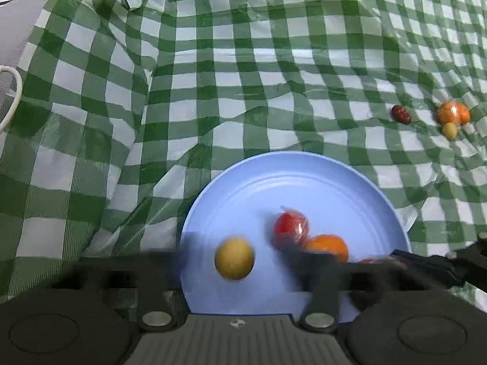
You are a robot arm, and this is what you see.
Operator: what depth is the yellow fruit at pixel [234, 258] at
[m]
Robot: Estimated at 0.197 m.
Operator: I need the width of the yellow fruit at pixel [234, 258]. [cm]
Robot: I'd estimate 3.0 cm.
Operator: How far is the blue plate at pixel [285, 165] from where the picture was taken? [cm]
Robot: I'd say 25.8 cm.
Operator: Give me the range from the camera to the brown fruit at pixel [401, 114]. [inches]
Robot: About 12.9 in.
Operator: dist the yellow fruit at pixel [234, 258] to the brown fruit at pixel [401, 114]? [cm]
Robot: Around 29.9 cm.
